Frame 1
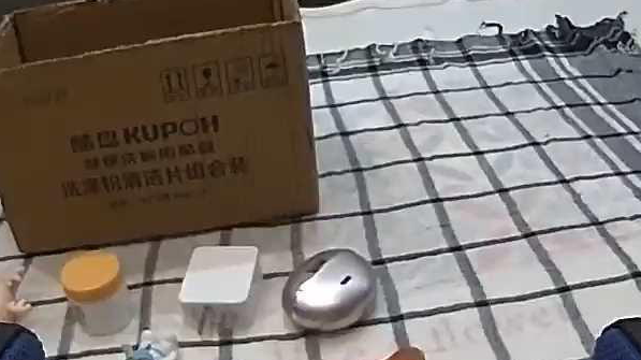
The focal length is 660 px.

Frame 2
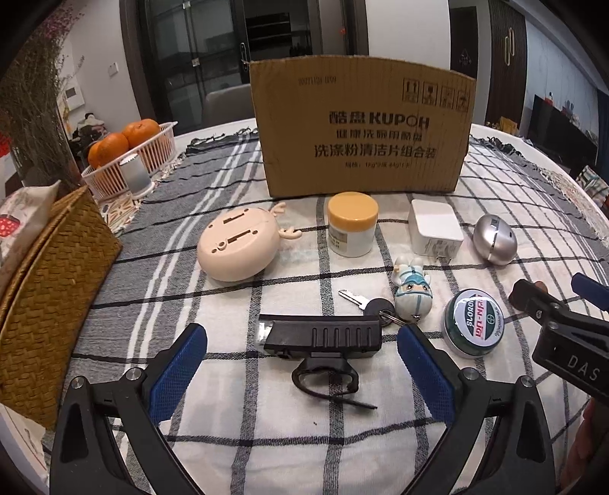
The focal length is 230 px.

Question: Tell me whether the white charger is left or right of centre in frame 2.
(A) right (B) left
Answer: A

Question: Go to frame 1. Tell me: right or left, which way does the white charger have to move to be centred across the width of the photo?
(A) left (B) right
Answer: B

